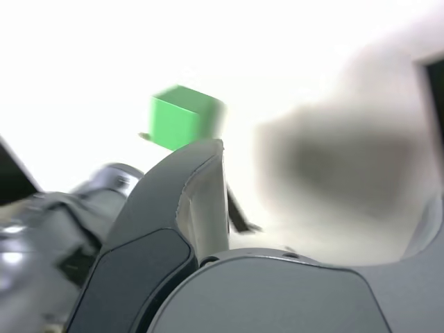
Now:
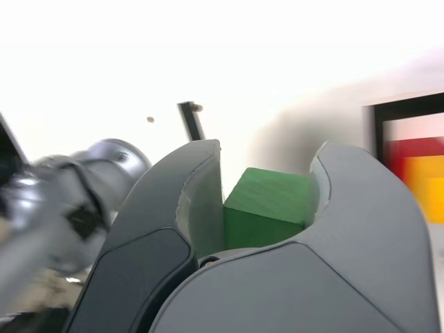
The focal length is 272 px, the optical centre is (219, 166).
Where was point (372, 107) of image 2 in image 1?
[426, 69]
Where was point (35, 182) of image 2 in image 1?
[20, 229]
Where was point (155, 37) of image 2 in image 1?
[128, 40]
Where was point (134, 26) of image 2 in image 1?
[103, 32]
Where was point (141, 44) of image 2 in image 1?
[115, 52]
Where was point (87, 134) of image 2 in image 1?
[89, 162]
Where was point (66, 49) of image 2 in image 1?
[49, 75]
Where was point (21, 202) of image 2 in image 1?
[4, 257]
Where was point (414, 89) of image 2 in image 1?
out of view
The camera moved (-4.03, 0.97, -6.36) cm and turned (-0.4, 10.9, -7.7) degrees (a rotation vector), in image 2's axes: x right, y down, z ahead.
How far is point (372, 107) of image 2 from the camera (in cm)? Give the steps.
Match in image 1: (426, 69)
Lens distortion: small
Without the rotation = (426, 69) rotated by (0.4, -10.9, 7.7) degrees = (364, 100)
Shift in x = 364 - 372 = -8 px, too small to triangulate
Depth ~ 25.5 cm
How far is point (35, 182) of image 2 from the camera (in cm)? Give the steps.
Match in image 1: (20, 229)
Lens distortion: small
Without the rotation = (20, 229) rotated by (0.4, -10.9, 7.7) degrees = (-82, 202)
Shift in x = -82 - 35 = -117 px
Pixels from centre = -82 - 219 = -301 px
Depth = (focal length * move right - pixels from centre * move ahead) / shift = (272 * (-4.03) - (-301) * (-6.36)) / (-117) = (-1096.16 - 1914.36) / (-117) = -3010.52 / (-117) = 25.7 cm
